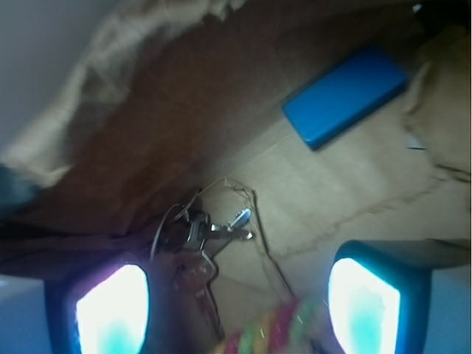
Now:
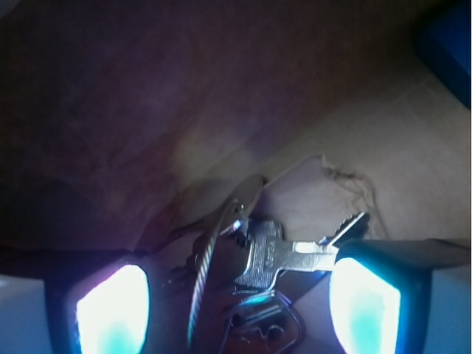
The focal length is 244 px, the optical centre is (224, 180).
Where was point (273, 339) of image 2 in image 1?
[201, 276]
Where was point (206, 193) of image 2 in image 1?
[168, 196]
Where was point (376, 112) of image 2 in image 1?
[262, 152]
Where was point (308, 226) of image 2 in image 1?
[222, 216]
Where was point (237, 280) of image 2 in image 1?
[184, 246]
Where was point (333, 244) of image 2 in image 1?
[232, 225]
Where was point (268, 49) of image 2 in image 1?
[198, 119]
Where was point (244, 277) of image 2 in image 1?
[187, 244]
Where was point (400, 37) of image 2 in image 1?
[278, 108]
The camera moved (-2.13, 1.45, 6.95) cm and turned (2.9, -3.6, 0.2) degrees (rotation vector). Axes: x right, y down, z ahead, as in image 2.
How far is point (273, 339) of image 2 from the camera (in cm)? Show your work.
Match in image 1: (201, 276)
Lens distortion: too large to triangulate
Estimated depth ≈ 7.9 cm
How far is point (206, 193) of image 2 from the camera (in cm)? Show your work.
Match in image 1: (168, 196)
Lens distortion: small
Without the rotation = (168, 196) rotated by (-2.9, 3.6, -0.2) degrees = (184, 208)
Shift in x = 184 - 206 = -22 px
Pixels from centre = 184 - 224 = -40 px
Depth = (focal length × move right - pixels from centre × move ahead) / shift = (244 × (-2.13) - (-40) × 6.95) / (-22) = (-519.72 - (-278)) / (-22) = -241.72 / (-22) = 11.0 cm
